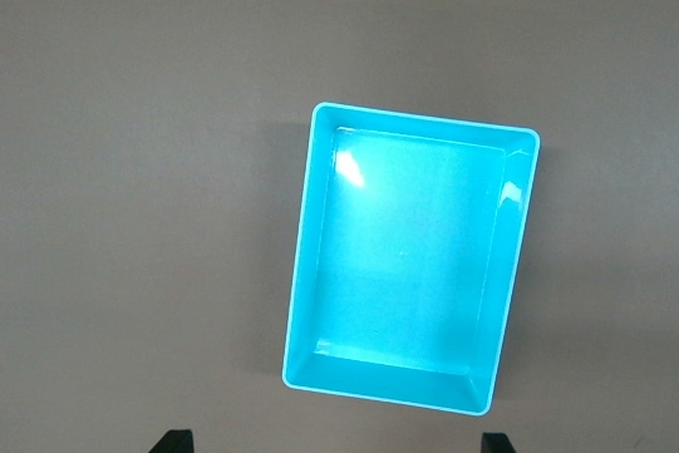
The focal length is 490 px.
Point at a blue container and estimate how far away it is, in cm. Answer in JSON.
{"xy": [402, 271], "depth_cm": 63.6}
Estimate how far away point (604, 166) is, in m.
0.60
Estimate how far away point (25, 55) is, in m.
0.61
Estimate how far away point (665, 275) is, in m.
0.62
